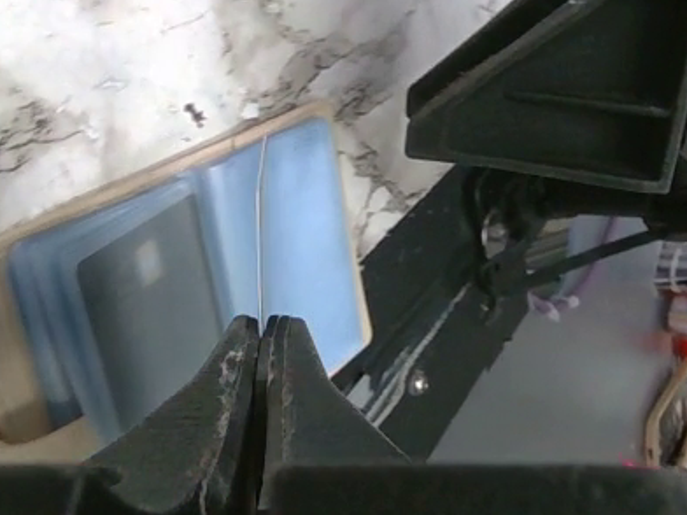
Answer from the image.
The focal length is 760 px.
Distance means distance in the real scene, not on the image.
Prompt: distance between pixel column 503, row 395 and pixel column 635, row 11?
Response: 28.2 centimetres

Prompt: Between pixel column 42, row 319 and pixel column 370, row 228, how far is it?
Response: 16.6 centimetres

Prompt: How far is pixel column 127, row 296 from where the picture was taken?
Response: 20.1 centimetres

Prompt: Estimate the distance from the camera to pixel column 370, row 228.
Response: 32.5 centimetres

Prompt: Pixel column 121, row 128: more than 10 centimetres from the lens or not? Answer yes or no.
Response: Yes

